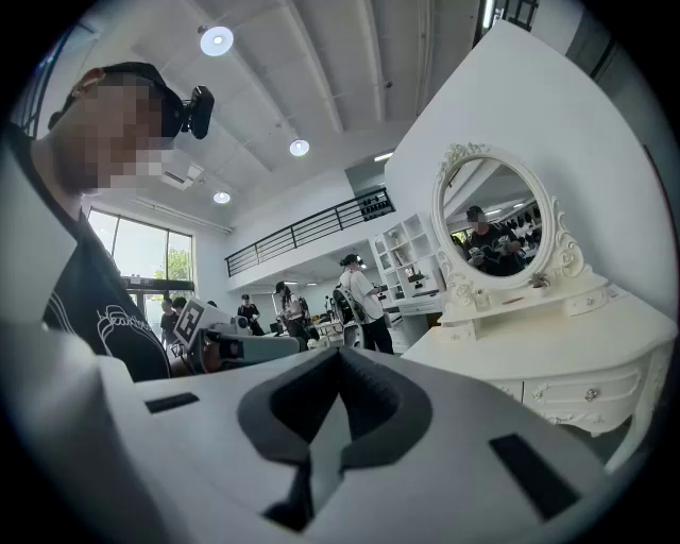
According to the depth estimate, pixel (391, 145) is 4.13 meters from the camera.
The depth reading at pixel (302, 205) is 4.71 meters.
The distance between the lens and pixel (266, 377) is 0.06 meters.
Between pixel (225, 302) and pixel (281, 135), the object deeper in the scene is pixel (225, 302).
